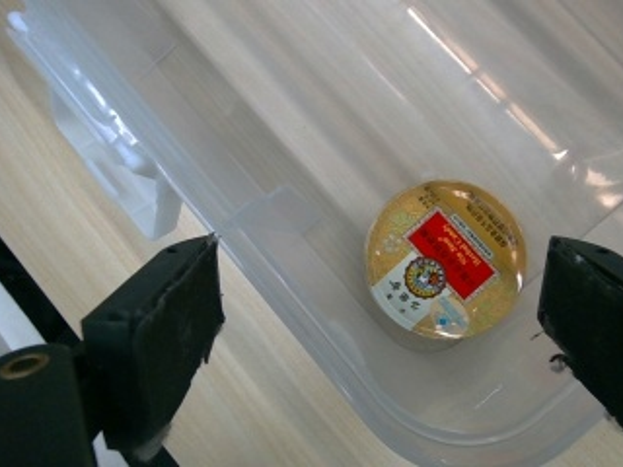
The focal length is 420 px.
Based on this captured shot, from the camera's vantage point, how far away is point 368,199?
0.21 meters

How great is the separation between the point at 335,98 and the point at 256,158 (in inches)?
2.01

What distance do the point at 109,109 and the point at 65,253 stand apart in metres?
0.14

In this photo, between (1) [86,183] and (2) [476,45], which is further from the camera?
(1) [86,183]

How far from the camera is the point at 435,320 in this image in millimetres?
175

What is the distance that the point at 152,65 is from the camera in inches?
9.11

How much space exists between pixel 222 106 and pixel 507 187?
15.0 cm

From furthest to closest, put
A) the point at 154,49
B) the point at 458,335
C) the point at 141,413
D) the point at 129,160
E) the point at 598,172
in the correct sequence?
the point at 154,49
the point at 598,172
the point at 458,335
the point at 129,160
the point at 141,413

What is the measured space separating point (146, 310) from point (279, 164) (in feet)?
0.51

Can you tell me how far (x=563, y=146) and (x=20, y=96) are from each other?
287 mm

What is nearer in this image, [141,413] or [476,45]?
[141,413]

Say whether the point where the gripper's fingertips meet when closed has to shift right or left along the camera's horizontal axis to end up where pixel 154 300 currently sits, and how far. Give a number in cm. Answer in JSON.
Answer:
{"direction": "left", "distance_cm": 4.3}

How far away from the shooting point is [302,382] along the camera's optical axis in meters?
0.21

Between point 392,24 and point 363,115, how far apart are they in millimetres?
50

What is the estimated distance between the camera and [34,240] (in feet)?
0.78

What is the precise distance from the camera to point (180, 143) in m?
0.23

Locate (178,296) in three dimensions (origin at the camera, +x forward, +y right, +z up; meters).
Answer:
(0.078, -0.024, -0.011)

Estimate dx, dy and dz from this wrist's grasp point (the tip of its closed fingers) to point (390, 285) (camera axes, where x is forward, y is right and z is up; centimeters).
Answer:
(6.7, 1.6, -1.5)

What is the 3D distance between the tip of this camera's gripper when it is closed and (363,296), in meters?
0.10

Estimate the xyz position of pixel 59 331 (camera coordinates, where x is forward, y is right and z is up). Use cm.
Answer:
(23.6, -13.4, -5.3)

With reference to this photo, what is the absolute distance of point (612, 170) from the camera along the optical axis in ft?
0.63

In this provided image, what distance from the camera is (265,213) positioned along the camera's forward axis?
0.22 m

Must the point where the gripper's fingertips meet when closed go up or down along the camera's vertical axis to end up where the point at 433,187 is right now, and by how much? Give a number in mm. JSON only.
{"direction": "up", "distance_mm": 26}

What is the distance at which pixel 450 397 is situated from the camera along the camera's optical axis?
0.20m

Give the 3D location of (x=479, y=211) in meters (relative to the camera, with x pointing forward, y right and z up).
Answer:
(0.174, 0.071, 0.009)

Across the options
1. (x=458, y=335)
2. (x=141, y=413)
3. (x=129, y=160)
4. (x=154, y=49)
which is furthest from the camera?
(x=154, y=49)

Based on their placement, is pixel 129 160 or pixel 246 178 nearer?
pixel 129 160
